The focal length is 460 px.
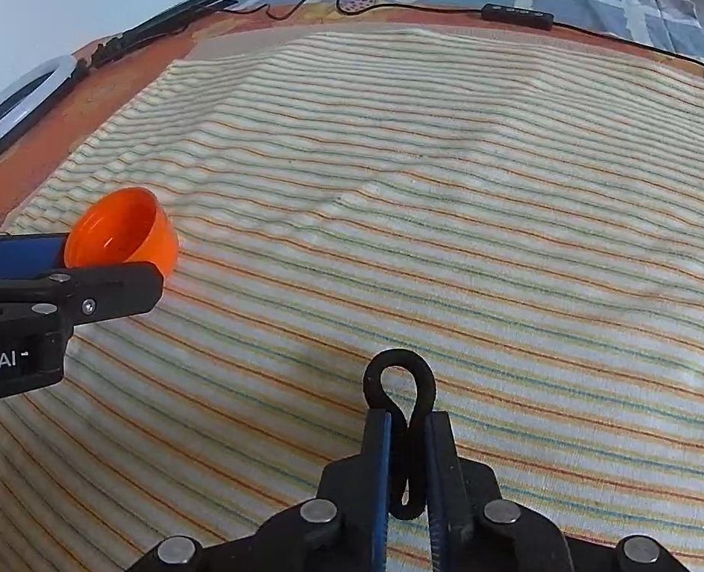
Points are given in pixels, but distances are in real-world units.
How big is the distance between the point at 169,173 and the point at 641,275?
9.22 inches

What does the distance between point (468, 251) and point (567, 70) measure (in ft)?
0.562

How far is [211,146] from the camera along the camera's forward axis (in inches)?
9.62

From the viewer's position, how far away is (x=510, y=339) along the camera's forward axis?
142 mm

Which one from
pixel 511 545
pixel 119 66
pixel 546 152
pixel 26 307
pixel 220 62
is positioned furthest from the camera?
pixel 119 66

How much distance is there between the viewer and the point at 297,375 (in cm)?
14.8

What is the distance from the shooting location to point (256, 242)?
18.8 cm

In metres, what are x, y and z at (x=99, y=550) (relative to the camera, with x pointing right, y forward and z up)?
(-0.087, 0.116, -0.085)

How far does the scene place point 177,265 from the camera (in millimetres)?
189

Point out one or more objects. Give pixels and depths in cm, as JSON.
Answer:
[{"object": "small black clip", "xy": [401, 381], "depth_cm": 14.2}]

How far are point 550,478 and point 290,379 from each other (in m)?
0.087

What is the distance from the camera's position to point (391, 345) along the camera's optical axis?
5.86 inches

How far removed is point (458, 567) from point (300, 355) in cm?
10.0

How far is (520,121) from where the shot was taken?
215mm

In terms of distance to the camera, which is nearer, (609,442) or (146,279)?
(609,442)

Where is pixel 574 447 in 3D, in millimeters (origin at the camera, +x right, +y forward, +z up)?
(64, 117, -47)

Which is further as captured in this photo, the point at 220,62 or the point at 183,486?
the point at 220,62

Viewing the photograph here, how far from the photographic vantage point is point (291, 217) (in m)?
0.194
